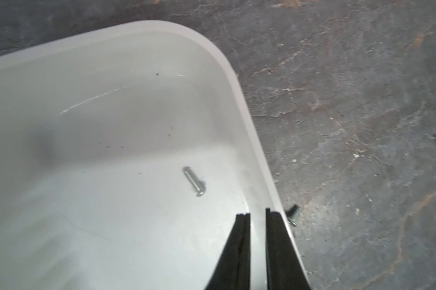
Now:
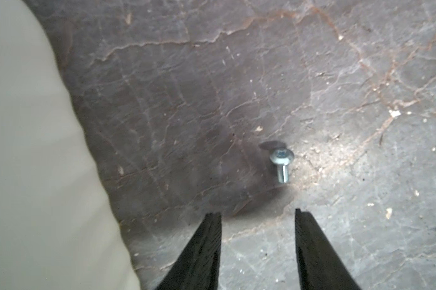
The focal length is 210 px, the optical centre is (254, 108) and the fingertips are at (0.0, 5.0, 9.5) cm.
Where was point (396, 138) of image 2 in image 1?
[358, 168]
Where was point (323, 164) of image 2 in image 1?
[324, 181]
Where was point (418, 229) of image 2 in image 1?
[372, 221]
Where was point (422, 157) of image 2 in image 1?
[371, 179]
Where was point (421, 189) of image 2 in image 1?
[372, 197]
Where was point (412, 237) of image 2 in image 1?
[370, 227]
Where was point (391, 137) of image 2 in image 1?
[355, 168]
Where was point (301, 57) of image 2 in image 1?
[314, 126]
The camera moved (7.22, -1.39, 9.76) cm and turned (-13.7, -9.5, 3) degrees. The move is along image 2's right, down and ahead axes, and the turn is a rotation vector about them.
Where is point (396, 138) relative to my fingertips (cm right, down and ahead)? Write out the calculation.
Match in image 1: (358, 168)
Lens distortion: small, but non-square pixels can throw off triangulation
Estimated depth ≈ 11.1 cm
Right of the camera = (x − centre x) × depth / focal length = (396 − 254) × 11.1 / 210 = 7.5 cm
Down from the camera = (y − centre y) × depth / focal length = (138 − 108) × 11.1 / 210 = 1.6 cm
Offset = (right, down, depth) − fingertips = (7.5, 1.6, 11.1) − (0.0, 5.0, 9.5) = (7.5, -3.4, 1.6) cm
Between the fingers? no
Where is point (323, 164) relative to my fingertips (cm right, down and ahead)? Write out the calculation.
Match in image 1: (324, 181)
Lens distortion: small
Corrected for the turn = (324, 181) rotated by (13.7, 9.5, -3) degrees = (363, 127)
Parallax in x = 363 − 323 = 40 px
Pixels from centre = 363 − 254 = 109 px
Depth = (focal length × move right − pixels from centre × move ahead) / parallax = (210 × 7.22 − 109 × 9.76) / 40 = (1516.2 − 1063.84) / 40 = 452.36 / 40 = 11.3 cm
Right of the camera ≈ 3.7 cm
Down from the camera ≈ 2.8 cm
Offset = (right, down, depth) − fingertips = (3.7, 2.8, 11.3) − (0.0, 5.0, 9.5) = (3.7, -2.2, 1.8) cm
Between the fingers? no
